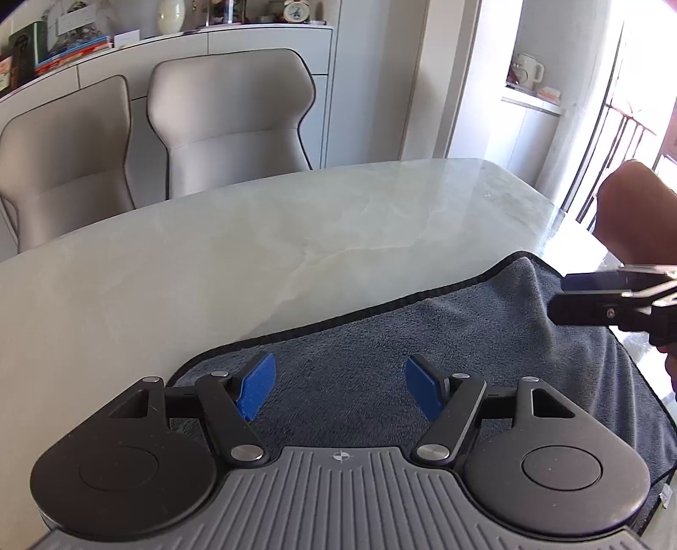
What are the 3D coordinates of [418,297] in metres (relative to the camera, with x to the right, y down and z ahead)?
(0.054, 0.008, 0.221)

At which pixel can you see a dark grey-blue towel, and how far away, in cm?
[423, 330], 20.0 cm

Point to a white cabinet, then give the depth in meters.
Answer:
(256, 43), 0.743 meters

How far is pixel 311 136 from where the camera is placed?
1.071 m

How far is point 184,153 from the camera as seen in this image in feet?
2.276

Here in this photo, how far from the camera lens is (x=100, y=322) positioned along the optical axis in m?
0.175

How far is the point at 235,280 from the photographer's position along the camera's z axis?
21.7 cm

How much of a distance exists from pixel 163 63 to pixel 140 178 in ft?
1.123

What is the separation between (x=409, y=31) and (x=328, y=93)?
16.84 inches

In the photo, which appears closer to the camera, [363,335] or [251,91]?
[363,335]

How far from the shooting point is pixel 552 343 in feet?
0.653

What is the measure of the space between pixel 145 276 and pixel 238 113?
0.683 metres

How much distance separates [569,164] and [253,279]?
2312 mm

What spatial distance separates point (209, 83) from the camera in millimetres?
633

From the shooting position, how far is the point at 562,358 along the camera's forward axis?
189 mm

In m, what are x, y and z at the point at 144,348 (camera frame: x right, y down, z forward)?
(-0.123, 0.039, 0.168)

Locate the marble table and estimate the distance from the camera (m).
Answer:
(254, 254), 0.239 m

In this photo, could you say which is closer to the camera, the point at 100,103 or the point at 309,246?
the point at 309,246

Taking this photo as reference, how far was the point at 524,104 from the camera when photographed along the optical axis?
1302mm

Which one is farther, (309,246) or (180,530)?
(309,246)
